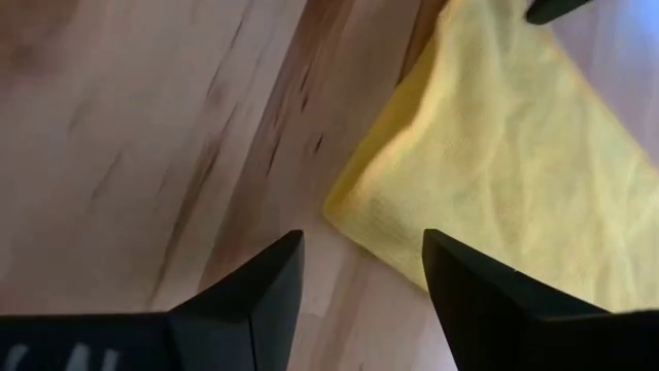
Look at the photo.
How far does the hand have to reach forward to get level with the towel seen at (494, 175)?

Around 5 centimeters.

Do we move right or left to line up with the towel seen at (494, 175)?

Right.

